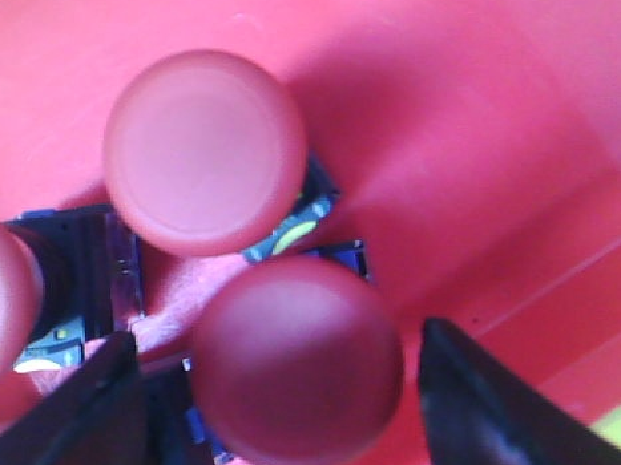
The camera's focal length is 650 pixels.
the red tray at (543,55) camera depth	7.3 in
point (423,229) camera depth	7.4 in
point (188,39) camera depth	7.7 in
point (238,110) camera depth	4.6 in
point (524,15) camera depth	7.3 in
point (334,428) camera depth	4.5 in
